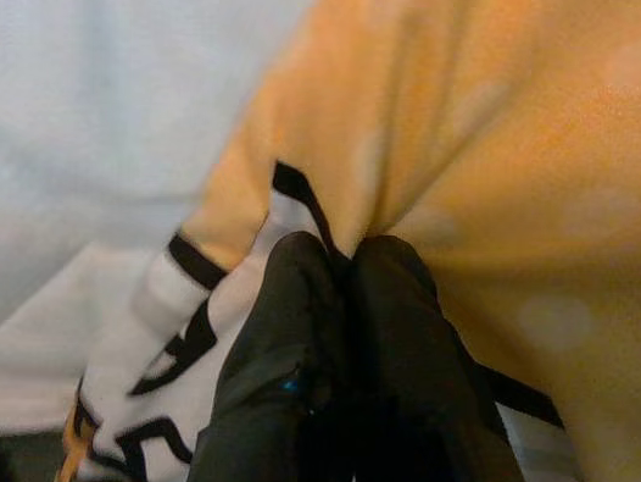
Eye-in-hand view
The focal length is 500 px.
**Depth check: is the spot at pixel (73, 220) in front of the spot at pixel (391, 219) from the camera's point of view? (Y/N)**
N

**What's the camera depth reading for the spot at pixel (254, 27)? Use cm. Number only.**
9.4

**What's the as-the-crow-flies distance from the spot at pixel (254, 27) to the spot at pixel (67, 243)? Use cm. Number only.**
6.9

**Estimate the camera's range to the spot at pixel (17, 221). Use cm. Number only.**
11.4

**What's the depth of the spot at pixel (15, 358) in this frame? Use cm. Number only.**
13.7

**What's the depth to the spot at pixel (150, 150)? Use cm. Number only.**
10.5

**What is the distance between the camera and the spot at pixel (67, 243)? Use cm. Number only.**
11.7

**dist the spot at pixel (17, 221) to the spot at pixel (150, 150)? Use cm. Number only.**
3.9

